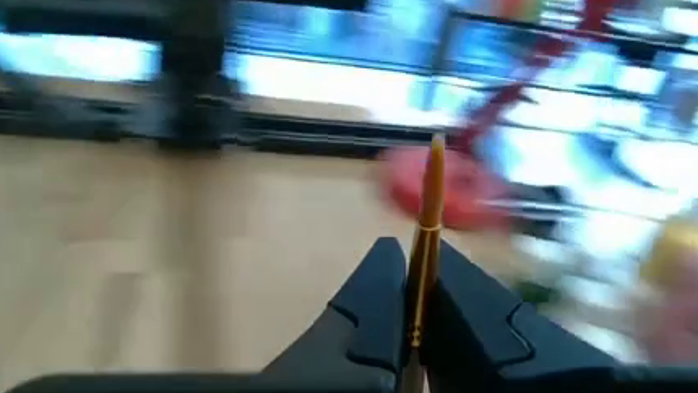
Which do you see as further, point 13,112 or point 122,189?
point 13,112

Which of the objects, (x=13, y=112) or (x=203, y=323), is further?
(x=13, y=112)

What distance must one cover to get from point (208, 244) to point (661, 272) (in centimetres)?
34.8

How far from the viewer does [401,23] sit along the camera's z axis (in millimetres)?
2983

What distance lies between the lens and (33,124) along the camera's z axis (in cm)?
56.6

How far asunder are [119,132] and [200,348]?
0.320m

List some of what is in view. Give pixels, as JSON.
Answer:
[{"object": "paintbrush", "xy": [429, 223]}]

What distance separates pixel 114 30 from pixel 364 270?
0.887 metres

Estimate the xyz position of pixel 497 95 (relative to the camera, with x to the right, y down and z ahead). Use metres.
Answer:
(0.147, -0.100, 0.510)

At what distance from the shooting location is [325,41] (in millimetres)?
3032

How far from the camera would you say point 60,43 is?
0.816 m

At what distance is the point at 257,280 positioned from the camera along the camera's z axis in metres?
0.435

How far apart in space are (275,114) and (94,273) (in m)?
0.337

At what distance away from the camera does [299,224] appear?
0.514 m

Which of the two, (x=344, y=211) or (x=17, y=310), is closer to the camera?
(x=17, y=310)

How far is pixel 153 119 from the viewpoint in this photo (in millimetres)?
596

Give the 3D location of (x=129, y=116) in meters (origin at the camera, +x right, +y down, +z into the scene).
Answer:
(-0.252, -0.093, 0.606)

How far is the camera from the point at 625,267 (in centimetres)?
35.8
